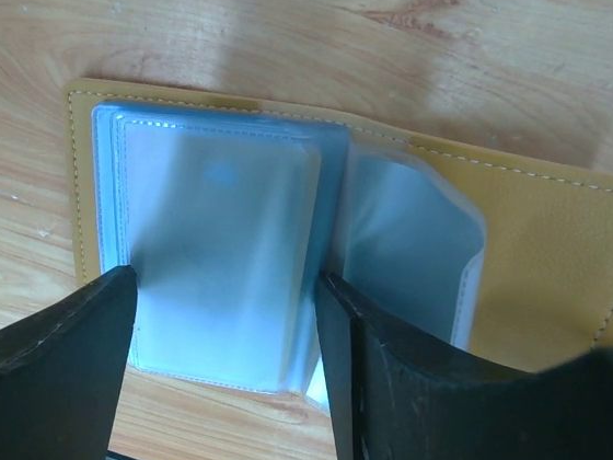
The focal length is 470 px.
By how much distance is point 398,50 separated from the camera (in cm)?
12.5

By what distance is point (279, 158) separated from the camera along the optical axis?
12.6 centimetres

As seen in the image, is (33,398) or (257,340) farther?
(257,340)

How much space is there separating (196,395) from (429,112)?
13.7cm

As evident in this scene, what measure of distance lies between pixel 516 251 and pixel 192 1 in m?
0.116

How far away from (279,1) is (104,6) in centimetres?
4.9

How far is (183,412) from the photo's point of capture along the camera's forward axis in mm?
191

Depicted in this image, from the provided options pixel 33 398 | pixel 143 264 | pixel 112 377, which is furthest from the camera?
pixel 143 264

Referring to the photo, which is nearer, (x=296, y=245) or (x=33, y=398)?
(x=33, y=398)

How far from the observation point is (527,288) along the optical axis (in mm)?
151

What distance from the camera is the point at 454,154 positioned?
13.5 cm

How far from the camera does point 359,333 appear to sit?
98mm

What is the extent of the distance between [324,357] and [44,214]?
0.349 ft

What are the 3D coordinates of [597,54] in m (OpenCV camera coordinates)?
(0.070, -0.043, 0.124)

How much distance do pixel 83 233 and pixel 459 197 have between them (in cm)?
12.1

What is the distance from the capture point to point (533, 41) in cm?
12.3

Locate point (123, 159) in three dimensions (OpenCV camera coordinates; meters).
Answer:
(-0.052, -0.020, 0.128)

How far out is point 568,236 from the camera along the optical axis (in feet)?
0.471

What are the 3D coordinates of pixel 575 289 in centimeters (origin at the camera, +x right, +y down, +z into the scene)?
(7.9, 1.8, 15.1)

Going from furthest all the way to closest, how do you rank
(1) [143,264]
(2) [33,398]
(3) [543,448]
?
(1) [143,264] → (2) [33,398] → (3) [543,448]

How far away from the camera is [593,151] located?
0.441 feet
